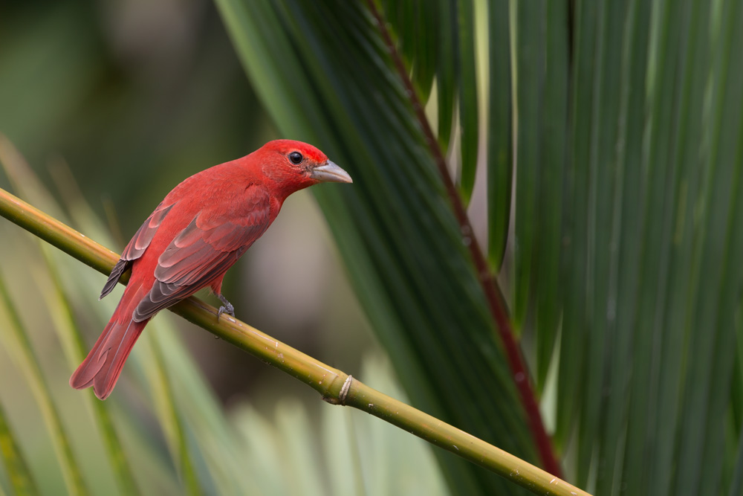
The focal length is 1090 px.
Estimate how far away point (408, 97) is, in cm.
48.2
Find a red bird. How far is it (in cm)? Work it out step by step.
Position in the image: (197, 242)
Edges: (70, 378), (299, 142)
Size in pixels = √((299 - 70)² + (378 - 142)²) = 329 px
Real size ≈ 15.5 cm
Depth = focal length · real size / size in pixels = 1090 · 15.5 / 329 = 51.4 cm
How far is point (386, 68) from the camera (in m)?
0.484
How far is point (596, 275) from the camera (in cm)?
47.4
